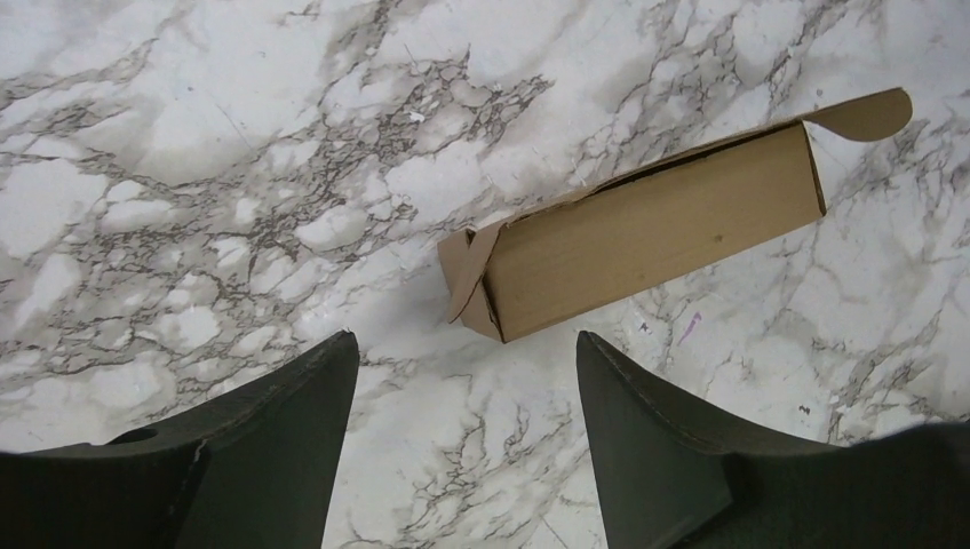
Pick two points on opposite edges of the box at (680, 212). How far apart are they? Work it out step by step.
Real size: about 5.2 cm
Edges: (662, 160), (699, 267)
Size in the image = sqrt((699 - 662)^2 + (267 - 160)^2) = 113 px
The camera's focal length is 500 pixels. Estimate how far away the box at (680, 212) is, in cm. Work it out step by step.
Depth = focal length * real size / size in the image = 500 * 5.2 / 113 = 23.0 cm
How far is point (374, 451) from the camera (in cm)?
28.2
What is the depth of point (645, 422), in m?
0.085
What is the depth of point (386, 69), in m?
0.295
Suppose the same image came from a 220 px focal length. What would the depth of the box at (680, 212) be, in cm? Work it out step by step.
Depth = focal length * real size / size in the image = 220 * 5.2 / 113 = 10.1 cm
